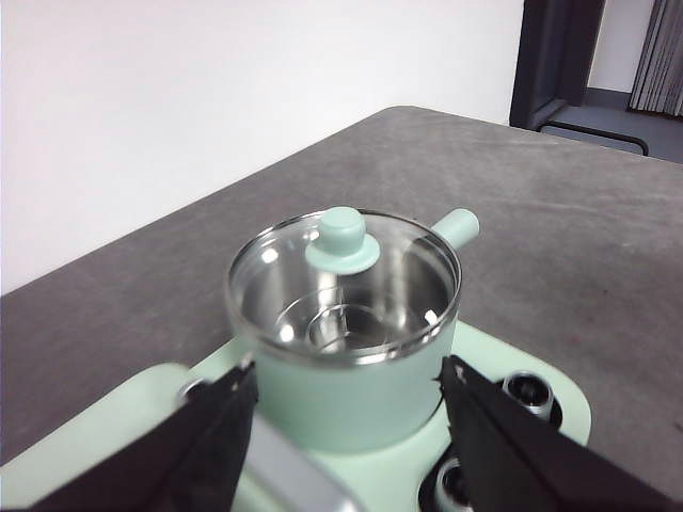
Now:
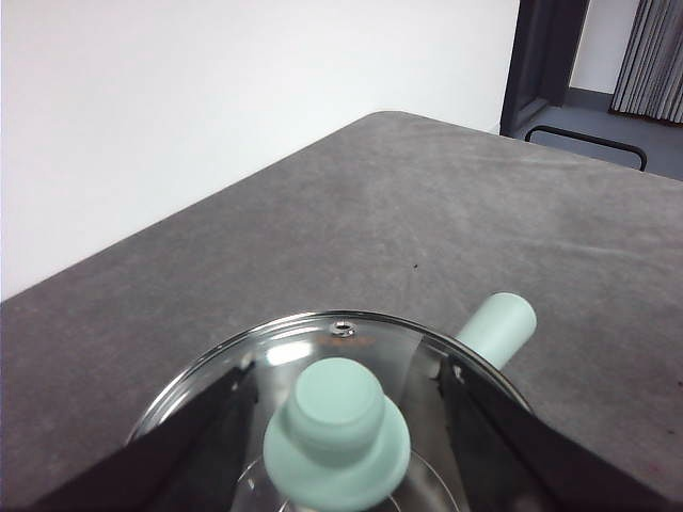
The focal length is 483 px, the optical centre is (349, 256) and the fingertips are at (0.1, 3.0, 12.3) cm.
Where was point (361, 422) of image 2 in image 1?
[353, 227]
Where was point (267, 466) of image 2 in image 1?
[306, 259]
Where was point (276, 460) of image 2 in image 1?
[311, 255]
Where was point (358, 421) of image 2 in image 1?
[351, 226]
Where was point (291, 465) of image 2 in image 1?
[318, 256]
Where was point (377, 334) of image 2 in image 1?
[371, 223]
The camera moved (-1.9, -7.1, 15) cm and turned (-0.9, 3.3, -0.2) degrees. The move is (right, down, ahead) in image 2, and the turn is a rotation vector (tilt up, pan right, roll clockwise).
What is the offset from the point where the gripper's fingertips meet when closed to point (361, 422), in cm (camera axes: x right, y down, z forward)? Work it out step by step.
Same point in image 1: (353, 227)
Lens distortion: small
With the camera's turn undone = (353, 227) rotated by (0.9, -3.3, 0.2) degrees = (325, 219)
Shift in y = 219 - 422 = -203 px
Pixels from centre = 219 - 256 = -37 px
Depth = (focal length × move down - pixels from centre × move ahead) / shift = (483 × (-7.1) - (-37) × 15) / (-203) = (-3429.3 - (-555)) / (-203) = -2874.3 / (-203) = 14.2 cm
Right of the camera = (x - centre x) × depth / focal length = (361 - 349) × 14.2 / 483 = 0.4 cm
Down from the camera = (y - centre y) × depth / focal length = (422 - 256) × 14.2 / 483 = 4.9 cm
Offset = (right, down, depth) - fingertips = (0.4, 4.9, 14.2) - (0.1, 3.0, 12.3) = (0.3, 1.9, 1.9) cm
Between the fingers? no
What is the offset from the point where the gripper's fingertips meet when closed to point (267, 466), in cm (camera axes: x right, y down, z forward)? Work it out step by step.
Same point in image 1: (306, 259)
Lens distortion: small
With the camera's turn undone = (306, 259) rotated by (0.9, -3.3, 0.2) degrees = (278, 251)
Shift in y = 251 - 466 = -215 px
Pixels from centre = 251 - 256 = -5 px
Depth = (focal length × move down - pixels from centre × move ahead) / shift = (483 × (-7.1) - (-5) × 15) / (-215) = (-3429.3 - (-75)) / (-215) = -3354.3 / (-215) = 15.6 cm
Right of the camera = (x - centre x) × depth / focal length = (267 - 349) × 15.6 / 483 = -2.6 cm
Down from the camera = (y - centre y) × depth / focal length = (466 - 256) × 15.6 / 483 = 6.8 cm
Offset = (right, down, depth) - fingertips = (-2.6, 6.8, 15.6) - (0.1, 3.0, 12.3) = (-2.7, 3.8, 3.3) cm
Between the fingers? no
